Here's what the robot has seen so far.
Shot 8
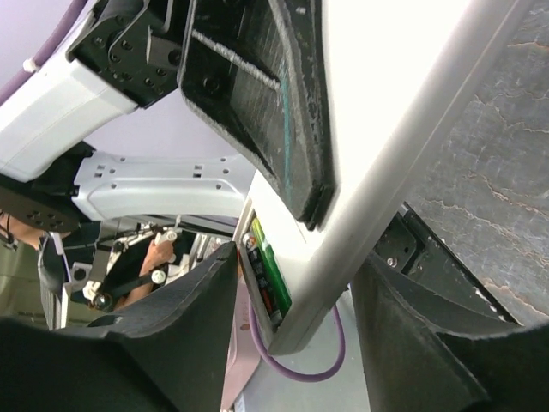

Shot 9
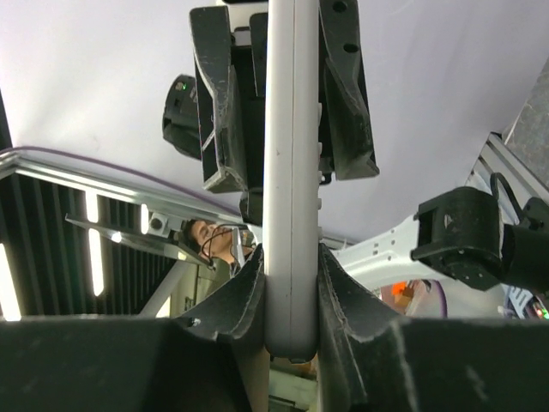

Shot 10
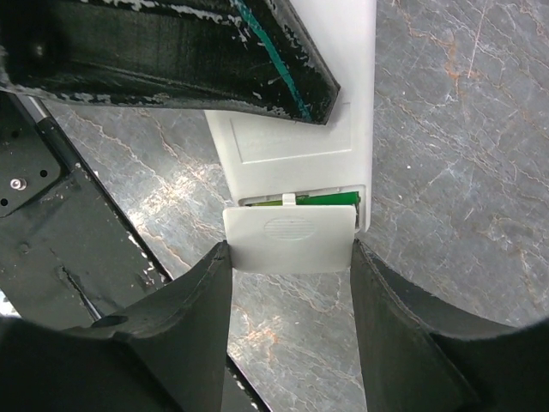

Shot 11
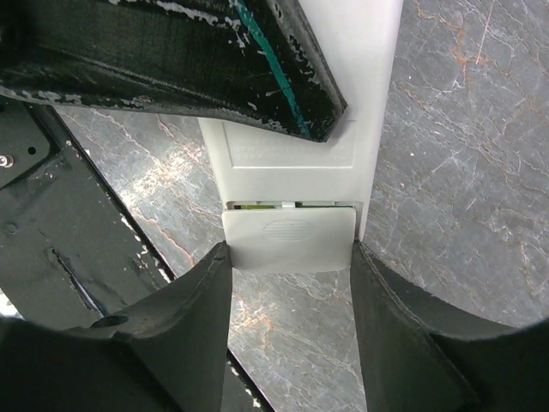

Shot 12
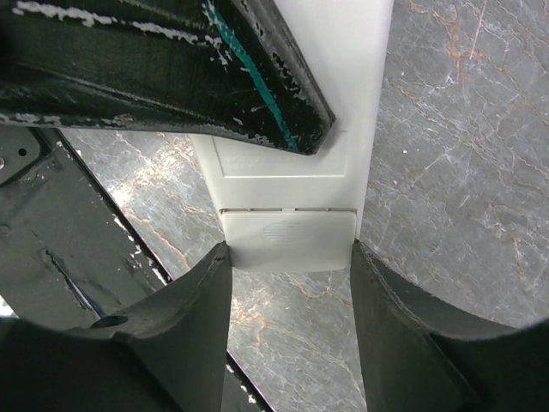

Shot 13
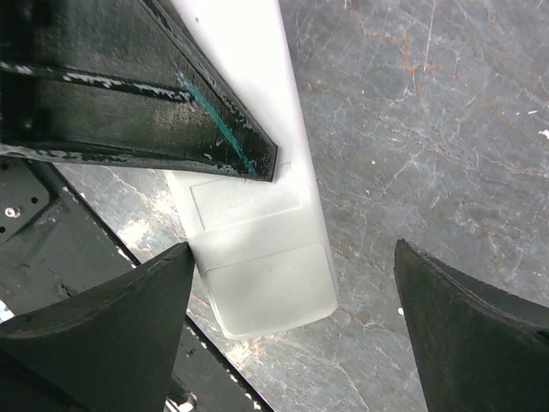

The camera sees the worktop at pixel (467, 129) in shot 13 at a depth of 317 mm.
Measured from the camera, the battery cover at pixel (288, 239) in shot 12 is 139 mm away.
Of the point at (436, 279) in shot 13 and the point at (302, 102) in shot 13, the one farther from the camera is the point at (302, 102) in shot 13.
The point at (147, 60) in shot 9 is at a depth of 659 mm.
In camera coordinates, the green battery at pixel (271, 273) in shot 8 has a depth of 123 mm.
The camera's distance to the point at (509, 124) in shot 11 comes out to 297 mm.
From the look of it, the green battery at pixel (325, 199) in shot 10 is 136 mm from the camera.
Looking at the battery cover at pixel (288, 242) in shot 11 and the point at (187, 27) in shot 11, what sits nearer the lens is the point at (187, 27) in shot 11.
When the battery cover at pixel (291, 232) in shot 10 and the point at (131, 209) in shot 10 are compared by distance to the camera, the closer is the battery cover at pixel (291, 232) in shot 10.
